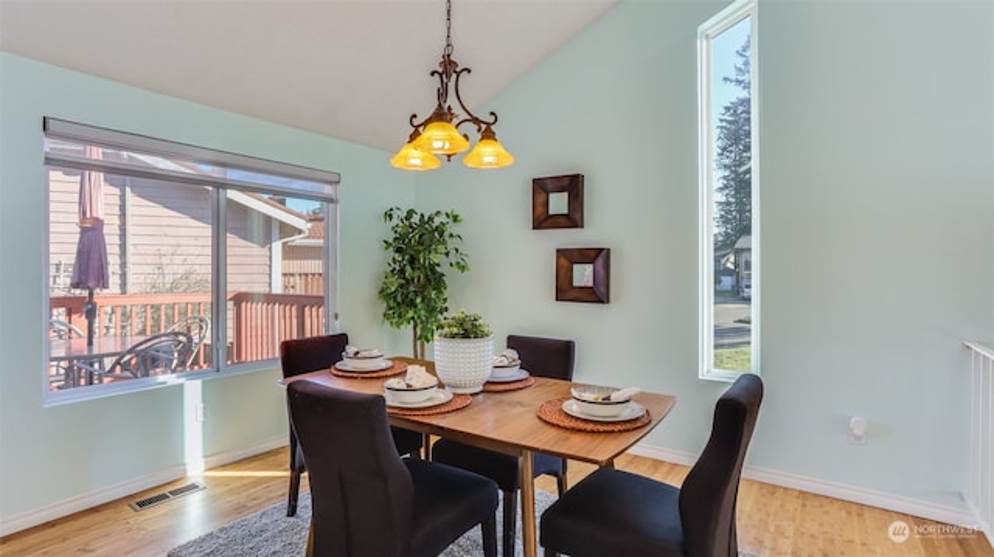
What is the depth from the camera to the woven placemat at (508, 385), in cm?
210.5
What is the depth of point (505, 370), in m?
2.262
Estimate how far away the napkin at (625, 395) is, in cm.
167.5
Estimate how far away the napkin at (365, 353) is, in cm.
244.5
